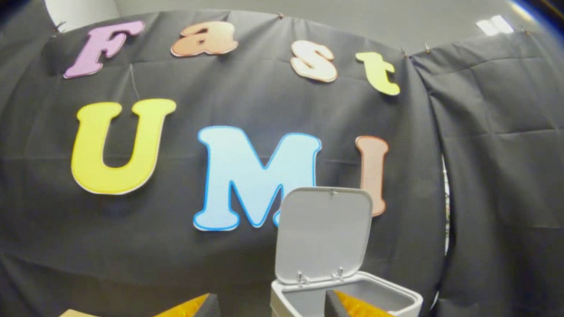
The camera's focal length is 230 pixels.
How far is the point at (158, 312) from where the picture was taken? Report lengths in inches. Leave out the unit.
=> 19.1
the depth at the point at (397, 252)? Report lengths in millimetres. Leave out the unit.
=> 772
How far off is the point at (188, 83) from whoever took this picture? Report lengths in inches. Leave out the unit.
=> 27.6
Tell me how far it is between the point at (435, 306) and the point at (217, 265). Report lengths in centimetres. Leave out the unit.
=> 96.9
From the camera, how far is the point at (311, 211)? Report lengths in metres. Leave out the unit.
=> 0.440
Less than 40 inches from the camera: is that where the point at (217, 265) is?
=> yep
